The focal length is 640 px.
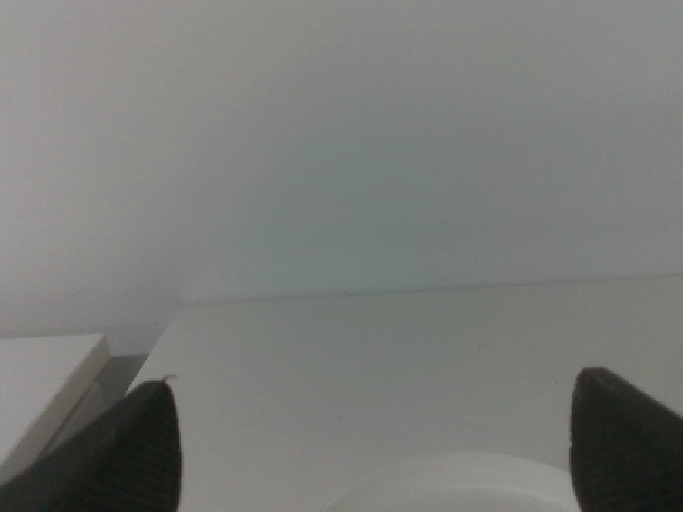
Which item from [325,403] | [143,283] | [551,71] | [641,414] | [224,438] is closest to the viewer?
[641,414]

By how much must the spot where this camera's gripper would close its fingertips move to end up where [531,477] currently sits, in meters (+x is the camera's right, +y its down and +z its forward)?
(0.103, 0.096, 0.251)

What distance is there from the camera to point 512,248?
25.32 inches

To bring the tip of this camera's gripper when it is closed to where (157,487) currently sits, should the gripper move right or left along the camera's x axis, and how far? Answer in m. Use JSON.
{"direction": "left", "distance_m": 0.037}

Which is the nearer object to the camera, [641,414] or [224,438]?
[641,414]

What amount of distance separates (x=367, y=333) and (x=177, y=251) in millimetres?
218

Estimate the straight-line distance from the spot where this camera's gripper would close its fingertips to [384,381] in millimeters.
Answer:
395

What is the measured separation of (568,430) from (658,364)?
117 millimetres

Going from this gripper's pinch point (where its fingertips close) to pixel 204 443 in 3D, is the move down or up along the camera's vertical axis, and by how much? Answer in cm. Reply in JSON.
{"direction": "down", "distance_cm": 10.0}

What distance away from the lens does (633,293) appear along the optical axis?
24.21 inches

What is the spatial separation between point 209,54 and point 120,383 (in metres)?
0.312

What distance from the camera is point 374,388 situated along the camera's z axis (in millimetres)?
500

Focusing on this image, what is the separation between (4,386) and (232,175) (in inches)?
10.53

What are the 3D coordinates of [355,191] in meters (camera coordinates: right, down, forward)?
(0.013, -0.063, 0.627)

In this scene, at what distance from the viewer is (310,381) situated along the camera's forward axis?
518mm

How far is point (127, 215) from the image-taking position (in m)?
0.646

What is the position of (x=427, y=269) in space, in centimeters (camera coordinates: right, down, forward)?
(8.8, 1.4, 65.7)

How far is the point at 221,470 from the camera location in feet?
1.396

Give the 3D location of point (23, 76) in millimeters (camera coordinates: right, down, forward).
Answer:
(-290, -164, 597)

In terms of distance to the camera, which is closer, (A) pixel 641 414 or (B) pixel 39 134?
(A) pixel 641 414

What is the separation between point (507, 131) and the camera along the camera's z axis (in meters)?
0.600

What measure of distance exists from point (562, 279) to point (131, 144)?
1.462 feet

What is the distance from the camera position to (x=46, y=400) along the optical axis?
51.1cm

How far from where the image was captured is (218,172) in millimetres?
626

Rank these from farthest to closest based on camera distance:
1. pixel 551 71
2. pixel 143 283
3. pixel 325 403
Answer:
pixel 143 283 > pixel 551 71 > pixel 325 403

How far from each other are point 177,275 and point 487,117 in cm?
34.7

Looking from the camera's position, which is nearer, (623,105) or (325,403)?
(325,403)
